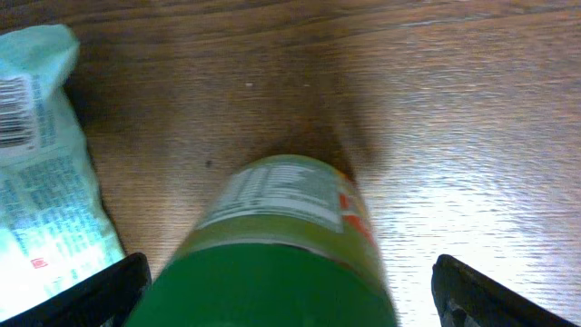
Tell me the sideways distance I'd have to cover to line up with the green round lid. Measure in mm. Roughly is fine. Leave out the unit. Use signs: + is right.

-9

